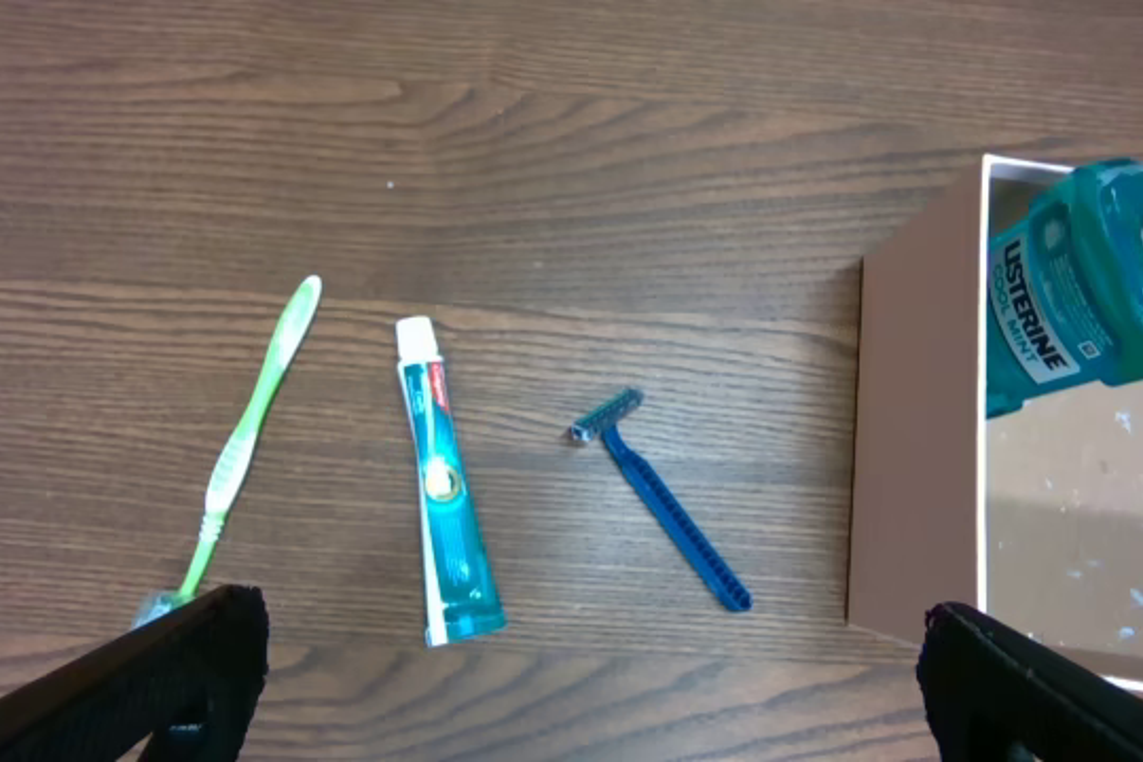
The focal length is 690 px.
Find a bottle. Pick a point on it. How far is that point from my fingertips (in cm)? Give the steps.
Where the fingertips would meet: at (584, 627), depth ≈ 9.5 cm
Bottle: at (1112, 265), depth ≈ 22.0 cm
Forward = object depth - fingertip depth = 22.0 - 9.5 = 12.5 cm
Right of the fingertips ≈ 17.0 cm
Down from the fingertips ≈ -7.2 cm
Distance = √(forward² + right² + down²) = √(12.5² + 17.0² + (-7.2)²) = 22.3 cm
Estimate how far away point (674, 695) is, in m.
0.31
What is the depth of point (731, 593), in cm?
31.1
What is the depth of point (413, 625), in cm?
30.5
